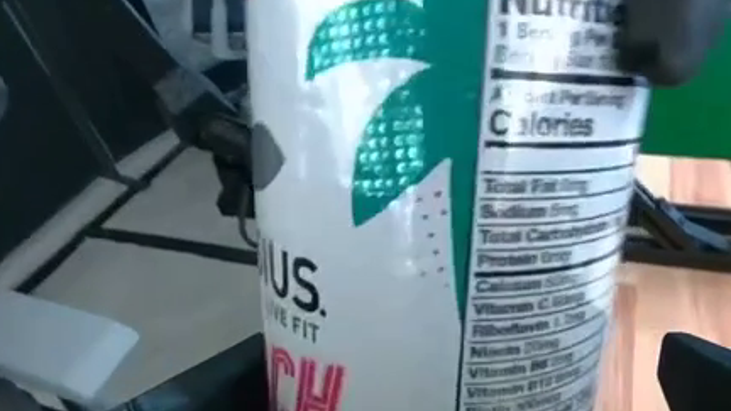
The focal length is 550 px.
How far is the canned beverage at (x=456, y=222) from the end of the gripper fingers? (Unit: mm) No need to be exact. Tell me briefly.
51 millimetres, roughly.
